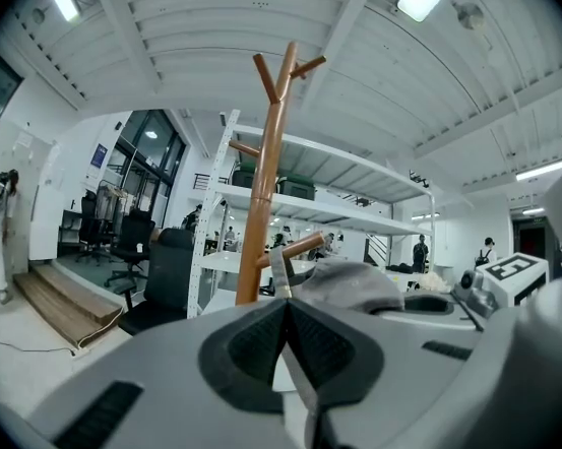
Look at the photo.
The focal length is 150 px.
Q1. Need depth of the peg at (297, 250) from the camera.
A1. The distance between the lens and the peg at (297, 250) is 18 centimeters.

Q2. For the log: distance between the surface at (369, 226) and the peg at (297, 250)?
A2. The vector from the surface at (369, 226) to the peg at (297, 250) has a length of 124 centimeters.

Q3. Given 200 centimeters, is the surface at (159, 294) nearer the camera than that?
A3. Yes.

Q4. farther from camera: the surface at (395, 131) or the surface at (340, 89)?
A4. Between the surface at (395, 131) and the surface at (340, 89), the object deeper in the scene is the surface at (395, 131).

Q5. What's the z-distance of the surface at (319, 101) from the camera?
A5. The surface at (319, 101) lies at roughly 142 centimeters from the camera.

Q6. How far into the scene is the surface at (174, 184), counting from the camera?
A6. From where the picture was taken, the surface at (174, 184) is about 503 centimeters away.

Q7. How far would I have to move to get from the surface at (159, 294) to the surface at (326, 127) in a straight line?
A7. The distance separating the surface at (159, 294) and the surface at (326, 127) is roughly 252 centimeters.

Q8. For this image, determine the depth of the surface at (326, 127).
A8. The camera is separated from the surface at (326, 127) by 167 centimeters.

